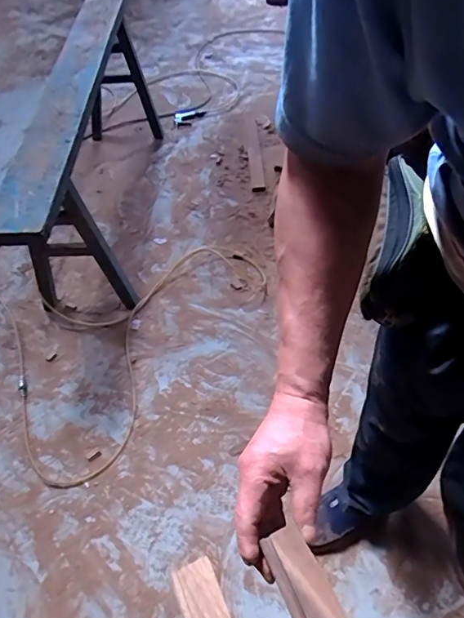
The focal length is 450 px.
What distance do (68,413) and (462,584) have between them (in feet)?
3.33

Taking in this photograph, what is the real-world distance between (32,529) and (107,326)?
600 millimetres

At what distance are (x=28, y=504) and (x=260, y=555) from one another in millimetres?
915

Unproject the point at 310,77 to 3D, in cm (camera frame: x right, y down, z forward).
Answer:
(5.3, -15.8, 32.6)

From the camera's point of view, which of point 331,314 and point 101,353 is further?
point 101,353

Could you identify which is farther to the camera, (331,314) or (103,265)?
(103,265)

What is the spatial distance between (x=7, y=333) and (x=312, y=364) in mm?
1227

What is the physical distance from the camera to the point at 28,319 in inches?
54.69

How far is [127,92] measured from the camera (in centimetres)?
209.3

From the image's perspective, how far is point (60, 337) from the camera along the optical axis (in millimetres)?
1350

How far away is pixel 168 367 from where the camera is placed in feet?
4.26

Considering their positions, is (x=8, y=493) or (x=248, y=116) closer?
(x=8, y=493)

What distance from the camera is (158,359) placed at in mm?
1320

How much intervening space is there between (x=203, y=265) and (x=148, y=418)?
1.834ft

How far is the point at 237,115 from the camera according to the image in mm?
2049

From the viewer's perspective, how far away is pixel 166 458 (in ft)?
3.71

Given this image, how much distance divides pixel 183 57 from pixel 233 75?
35.2 centimetres

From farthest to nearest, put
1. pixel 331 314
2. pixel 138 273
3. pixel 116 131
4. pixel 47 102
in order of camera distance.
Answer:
pixel 116 131 → pixel 138 273 → pixel 47 102 → pixel 331 314

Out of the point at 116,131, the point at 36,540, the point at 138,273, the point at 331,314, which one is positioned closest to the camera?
the point at 331,314

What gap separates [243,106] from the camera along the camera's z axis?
2086 mm

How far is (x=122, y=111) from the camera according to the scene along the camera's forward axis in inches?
79.73

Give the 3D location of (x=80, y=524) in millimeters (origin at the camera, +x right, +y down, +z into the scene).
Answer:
(-358, 510, 1024)

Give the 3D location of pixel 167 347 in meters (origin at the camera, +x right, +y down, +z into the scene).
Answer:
(-0.196, 0.117, 1.352)
